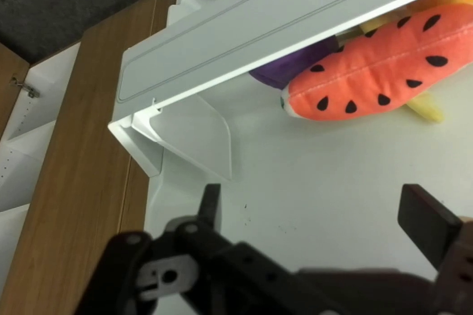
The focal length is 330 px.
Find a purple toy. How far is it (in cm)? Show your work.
Location: (282, 70)
Opposite edges: (261, 82), (336, 50)
Apparent size = sqrt((336 - 261)**2 + (82 - 50)**2) = 82 px
True size ~ 6.7 cm
Distance = focal length * true size / apparent size = 330 * 6.7 / 82 = 27.0 cm
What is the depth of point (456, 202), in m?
0.270
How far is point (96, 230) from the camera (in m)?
0.741
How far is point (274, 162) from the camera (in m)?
0.372
